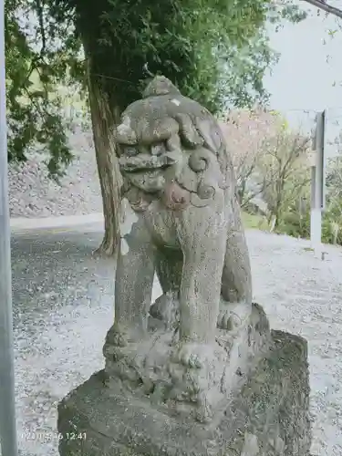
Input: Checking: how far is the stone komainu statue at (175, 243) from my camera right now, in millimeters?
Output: Roughly 1794 millimeters
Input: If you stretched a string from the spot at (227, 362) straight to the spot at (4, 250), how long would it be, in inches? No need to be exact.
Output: Roughly 29 inches
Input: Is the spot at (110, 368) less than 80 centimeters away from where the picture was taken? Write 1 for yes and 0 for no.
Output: 0
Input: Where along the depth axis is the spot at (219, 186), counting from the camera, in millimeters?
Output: Roughly 1751 millimeters
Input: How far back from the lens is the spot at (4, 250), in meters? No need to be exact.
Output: Roughly 2.07 meters
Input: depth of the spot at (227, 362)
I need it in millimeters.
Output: Roughly 1838 millimeters
